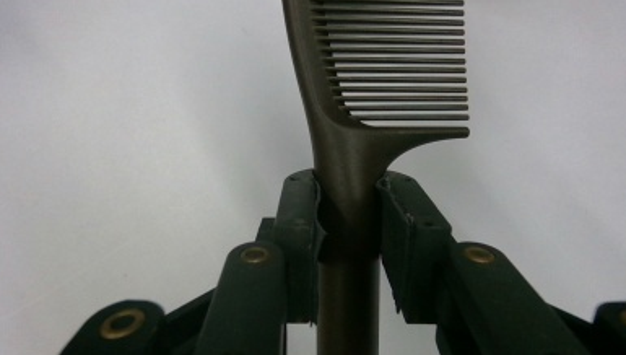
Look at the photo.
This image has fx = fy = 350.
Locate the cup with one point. I can't see the cup here.
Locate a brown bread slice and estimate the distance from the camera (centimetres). There isn't a brown bread slice in this view.
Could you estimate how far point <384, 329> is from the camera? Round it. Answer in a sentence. The range from the camera to point <384, 329> is 16 centimetres.
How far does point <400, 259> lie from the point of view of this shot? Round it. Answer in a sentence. The distance between the camera and point <400, 259> comes out to 8 centimetres.
